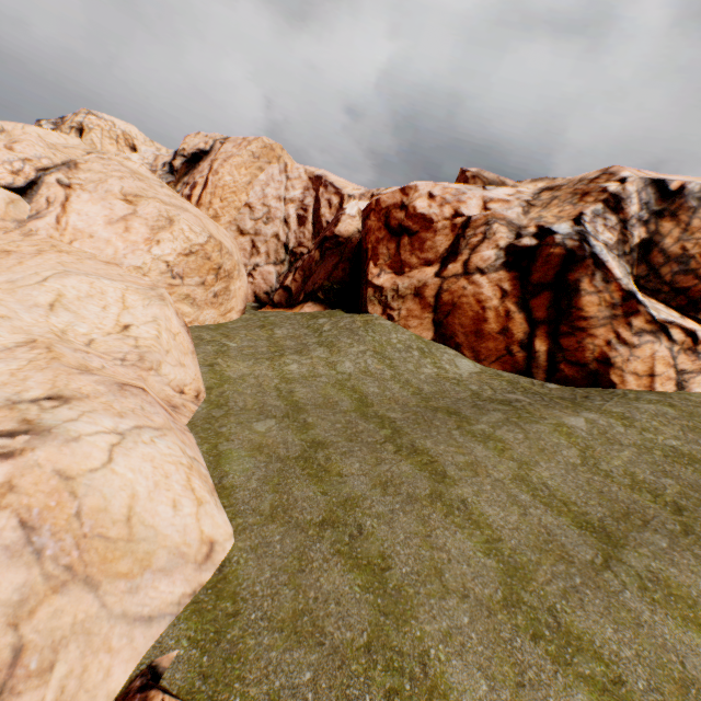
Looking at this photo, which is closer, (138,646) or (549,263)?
(138,646)

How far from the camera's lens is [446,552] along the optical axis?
8164mm

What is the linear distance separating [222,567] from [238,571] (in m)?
0.35

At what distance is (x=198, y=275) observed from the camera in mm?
23125

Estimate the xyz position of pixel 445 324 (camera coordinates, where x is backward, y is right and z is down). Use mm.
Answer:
(-23656, 6395, -1737)

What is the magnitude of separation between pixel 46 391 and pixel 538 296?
2275 centimetres

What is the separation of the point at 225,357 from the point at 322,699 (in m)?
15.8

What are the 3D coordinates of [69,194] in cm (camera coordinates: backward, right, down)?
(-2259, -1811, -1006)

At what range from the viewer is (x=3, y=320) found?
1048 cm

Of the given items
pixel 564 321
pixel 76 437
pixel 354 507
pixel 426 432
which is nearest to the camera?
pixel 76 437

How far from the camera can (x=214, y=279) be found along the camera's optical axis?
24.1 metres

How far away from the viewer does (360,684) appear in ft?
18.2

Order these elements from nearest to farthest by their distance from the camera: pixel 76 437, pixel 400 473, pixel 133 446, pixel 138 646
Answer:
pixel 138 646
pixel 76 437
pixel 133 446
pixel 400 473

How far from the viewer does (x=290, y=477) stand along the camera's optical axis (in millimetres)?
10445

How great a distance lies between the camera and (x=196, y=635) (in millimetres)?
6062

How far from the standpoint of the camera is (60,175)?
75.2 ft

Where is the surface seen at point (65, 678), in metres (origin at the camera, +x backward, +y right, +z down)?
(-4.98, -4.05, 4.66)

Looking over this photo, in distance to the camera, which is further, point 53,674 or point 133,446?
point 133,446

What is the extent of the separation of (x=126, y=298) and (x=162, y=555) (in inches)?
438

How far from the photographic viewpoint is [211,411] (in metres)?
14.0

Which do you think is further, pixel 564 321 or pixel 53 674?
pixel 564 321

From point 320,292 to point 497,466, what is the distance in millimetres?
24191

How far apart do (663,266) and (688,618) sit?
1981cm
